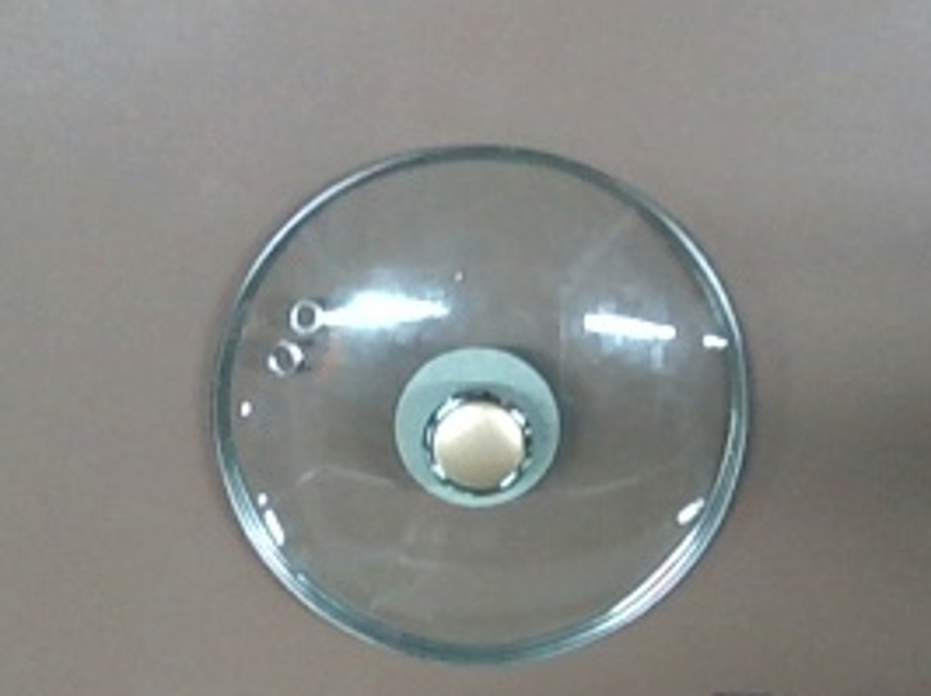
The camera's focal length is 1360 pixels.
Q1. 10 centimeters of clearance, enough for the lid @ (x=481, y=382)?
A1. No

Q2. What's the camera's distance to the lid @ (x=481, y=382)? Reply in plain English.
A2. Around 58.1 centimeters.

